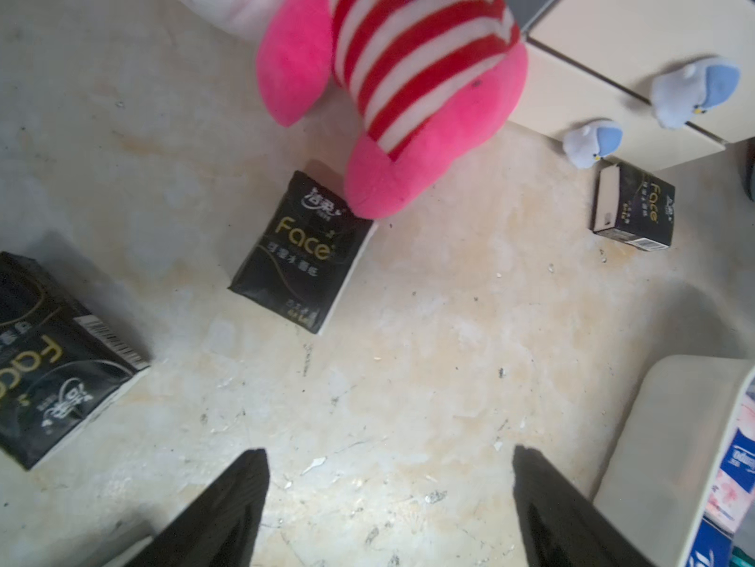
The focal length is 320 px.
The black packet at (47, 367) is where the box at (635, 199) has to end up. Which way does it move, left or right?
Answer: Left.
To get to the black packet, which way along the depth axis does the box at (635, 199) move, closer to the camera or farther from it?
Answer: Closer.
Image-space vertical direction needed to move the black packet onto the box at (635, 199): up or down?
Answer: Up.
